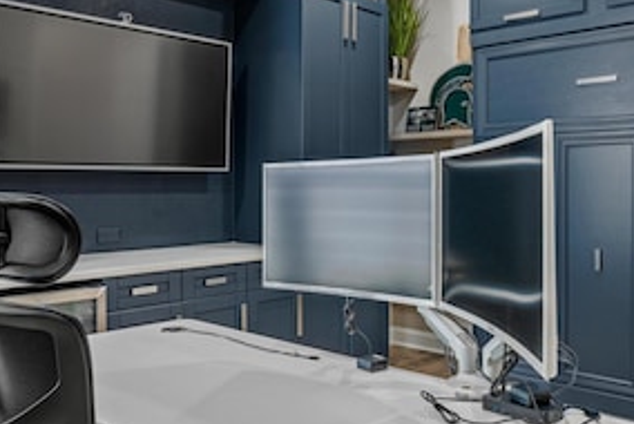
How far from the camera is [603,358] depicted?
3366 millimetres

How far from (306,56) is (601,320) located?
6.90 ft

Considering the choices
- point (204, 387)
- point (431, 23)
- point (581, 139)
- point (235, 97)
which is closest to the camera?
point (204, 387)

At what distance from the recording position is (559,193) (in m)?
3.53

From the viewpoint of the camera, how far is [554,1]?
3.50 meters

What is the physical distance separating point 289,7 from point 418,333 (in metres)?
2.45

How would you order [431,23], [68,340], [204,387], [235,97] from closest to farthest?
[68,340] < [204,387] < [235,97] < [431,23]

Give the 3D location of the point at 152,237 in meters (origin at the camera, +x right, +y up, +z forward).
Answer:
(-0.86, -0.14, 3.72)

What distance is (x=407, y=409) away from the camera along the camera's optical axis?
4.71 ft

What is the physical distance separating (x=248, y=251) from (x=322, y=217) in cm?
163

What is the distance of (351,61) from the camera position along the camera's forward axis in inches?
155

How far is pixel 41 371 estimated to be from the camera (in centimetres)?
107

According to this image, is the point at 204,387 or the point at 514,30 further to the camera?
the point at 514,30

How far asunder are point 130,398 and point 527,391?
88cm

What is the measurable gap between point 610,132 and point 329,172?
194 cm

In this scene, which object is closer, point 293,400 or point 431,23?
point 293,400

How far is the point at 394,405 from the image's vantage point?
1.47 metres

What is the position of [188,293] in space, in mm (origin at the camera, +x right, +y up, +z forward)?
(-573, -372, 3172)

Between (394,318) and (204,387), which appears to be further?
(394,318)

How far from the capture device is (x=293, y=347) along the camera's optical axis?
199cm

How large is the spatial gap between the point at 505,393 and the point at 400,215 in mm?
575

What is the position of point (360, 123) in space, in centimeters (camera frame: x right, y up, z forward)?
(28, 53, 402)

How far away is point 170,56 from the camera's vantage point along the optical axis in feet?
11.7
